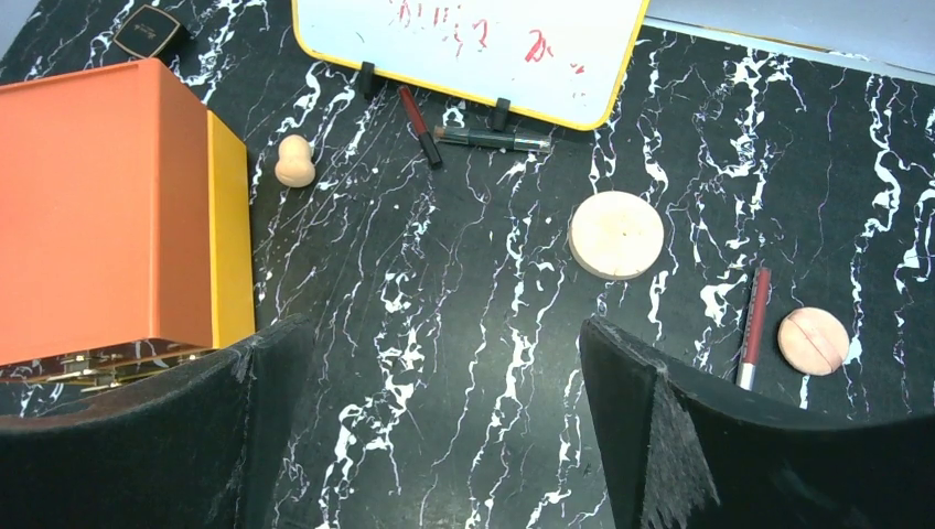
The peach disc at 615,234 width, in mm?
87
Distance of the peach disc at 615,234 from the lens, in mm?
457
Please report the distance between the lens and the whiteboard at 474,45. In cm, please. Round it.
46
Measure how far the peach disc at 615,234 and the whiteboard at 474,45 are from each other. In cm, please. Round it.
23
